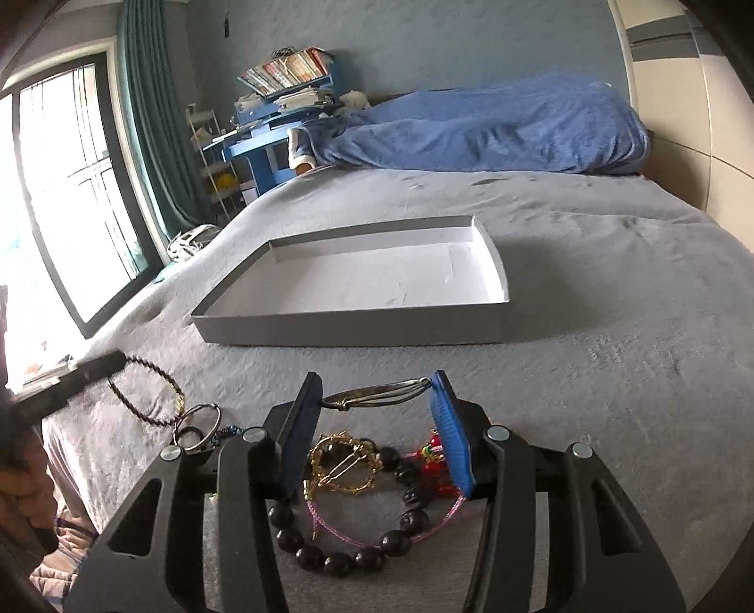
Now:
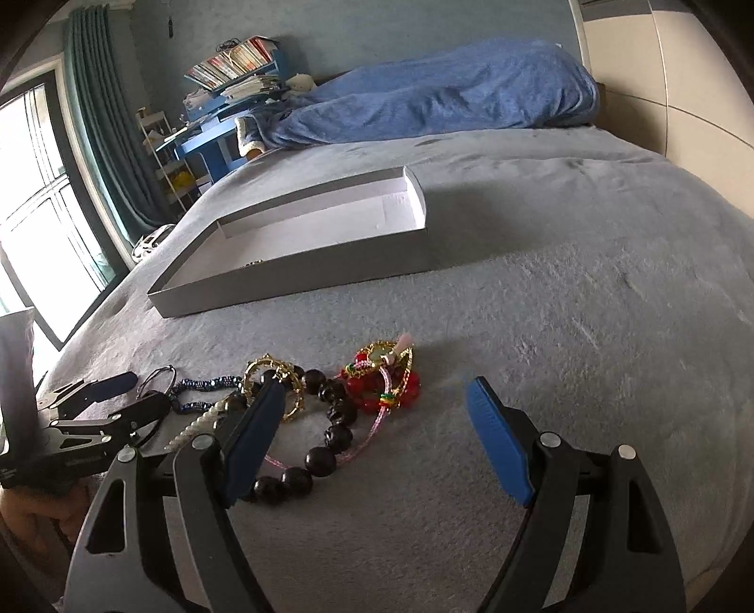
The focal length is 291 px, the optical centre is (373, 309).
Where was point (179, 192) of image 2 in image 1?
[222, 193]
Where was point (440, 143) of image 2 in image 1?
[498, 184]
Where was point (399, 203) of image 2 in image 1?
[466, 255]
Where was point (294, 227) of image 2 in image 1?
[354, 264]
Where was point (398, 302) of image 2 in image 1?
[474, 378]
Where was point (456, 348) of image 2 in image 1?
[529, 435]
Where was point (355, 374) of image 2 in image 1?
[434, 458]
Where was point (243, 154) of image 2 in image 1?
[292, 167]
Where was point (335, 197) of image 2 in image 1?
[399, 237]
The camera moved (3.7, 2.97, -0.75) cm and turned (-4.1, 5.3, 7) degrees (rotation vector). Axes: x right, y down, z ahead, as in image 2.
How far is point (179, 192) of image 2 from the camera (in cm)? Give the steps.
In image 1: (222, 193)
Lens distortion: too large to triangulate
Estimated depth ≈ 174.9 cm
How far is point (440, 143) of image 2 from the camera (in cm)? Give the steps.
In image 1: (498, 184)
Lens distortion: too large to triangulate
Estimated depth ≈ 59.2 cm
